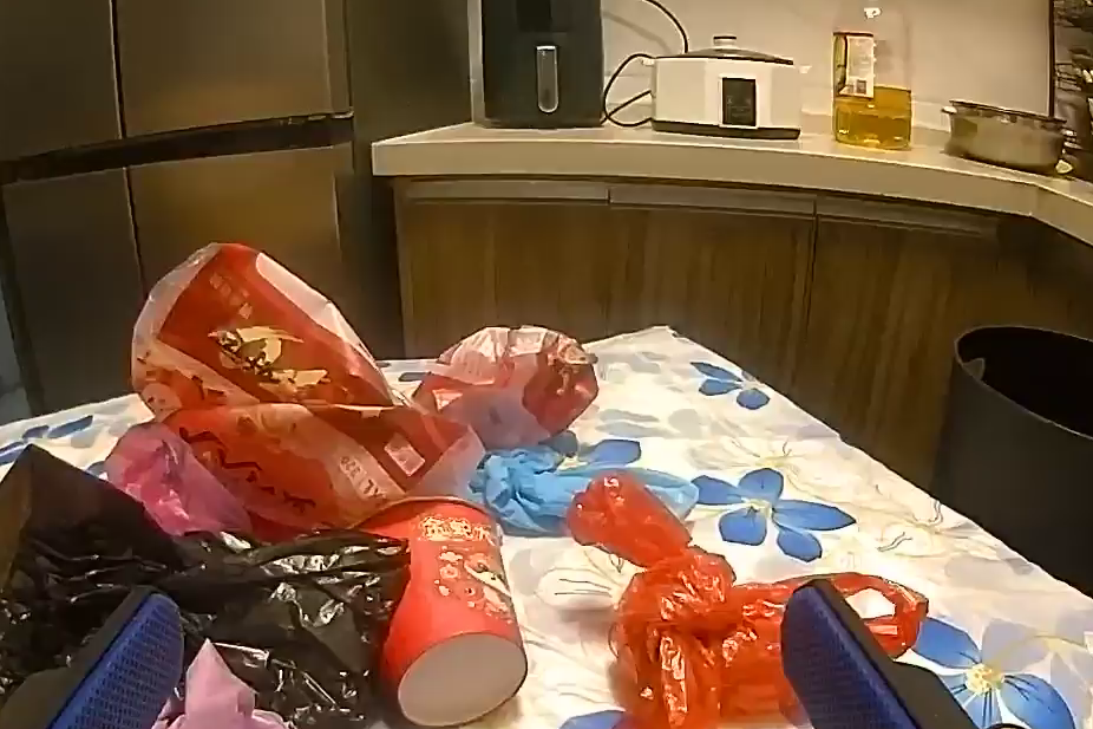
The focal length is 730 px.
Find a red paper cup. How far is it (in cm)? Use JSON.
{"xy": [453, 607], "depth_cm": 25.5}
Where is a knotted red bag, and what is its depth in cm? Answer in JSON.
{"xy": [689, 661], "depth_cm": 24.3}
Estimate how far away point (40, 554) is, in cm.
21.2
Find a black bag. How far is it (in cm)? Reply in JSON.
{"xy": [200, 601], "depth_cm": 24.8}
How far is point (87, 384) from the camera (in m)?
1.20
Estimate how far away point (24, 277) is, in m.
1.15
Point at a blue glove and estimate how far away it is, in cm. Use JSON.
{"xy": [542, 483], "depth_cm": 38.3}
